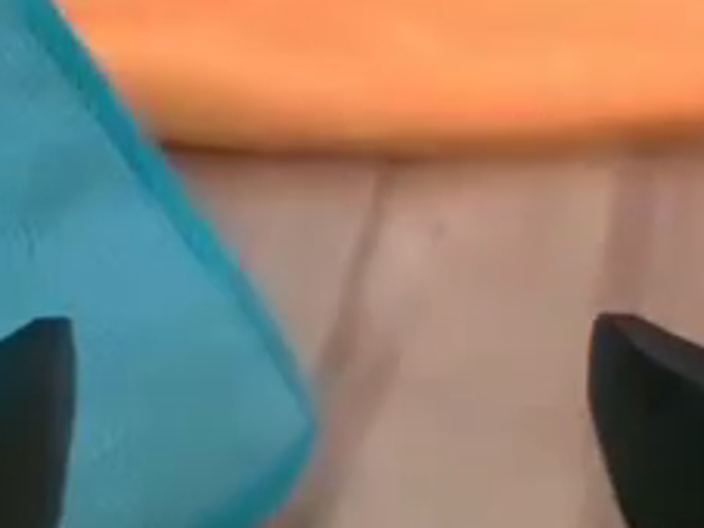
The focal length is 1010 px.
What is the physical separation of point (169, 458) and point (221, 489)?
0.40 inches

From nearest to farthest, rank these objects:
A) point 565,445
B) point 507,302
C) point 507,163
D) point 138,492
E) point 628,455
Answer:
point 628,455, point 138,492, point 565,445, point 507,302, point 507,163

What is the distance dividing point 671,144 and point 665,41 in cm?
2.4

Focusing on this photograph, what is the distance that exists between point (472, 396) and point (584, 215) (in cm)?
5.4

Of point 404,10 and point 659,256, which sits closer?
point 659,256

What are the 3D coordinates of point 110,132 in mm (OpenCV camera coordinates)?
(-34, -19, 138)

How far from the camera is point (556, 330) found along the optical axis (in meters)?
0.191

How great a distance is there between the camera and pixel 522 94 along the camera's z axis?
0.222m

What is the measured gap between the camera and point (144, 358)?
140 mm

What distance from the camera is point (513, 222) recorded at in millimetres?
210

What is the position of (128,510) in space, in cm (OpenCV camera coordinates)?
(-3.1, 3.4, 13.9)

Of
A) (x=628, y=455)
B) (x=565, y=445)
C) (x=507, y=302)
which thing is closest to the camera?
(x=628, y=455)

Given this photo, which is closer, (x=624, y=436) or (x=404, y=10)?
(x=624, y=436)

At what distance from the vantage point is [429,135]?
21.9cm

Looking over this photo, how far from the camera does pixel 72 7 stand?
0.224 metres

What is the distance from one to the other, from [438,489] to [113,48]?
0.390 ft

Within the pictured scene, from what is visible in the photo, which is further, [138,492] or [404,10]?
[404,10]

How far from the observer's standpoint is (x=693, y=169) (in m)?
0.226

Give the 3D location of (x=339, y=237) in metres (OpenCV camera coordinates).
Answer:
(-0.003, -0.006, 0.203)

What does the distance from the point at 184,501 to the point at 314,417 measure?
34mm

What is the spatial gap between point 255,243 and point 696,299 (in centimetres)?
8.5

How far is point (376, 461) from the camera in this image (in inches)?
6.61

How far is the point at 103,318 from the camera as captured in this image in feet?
0.452
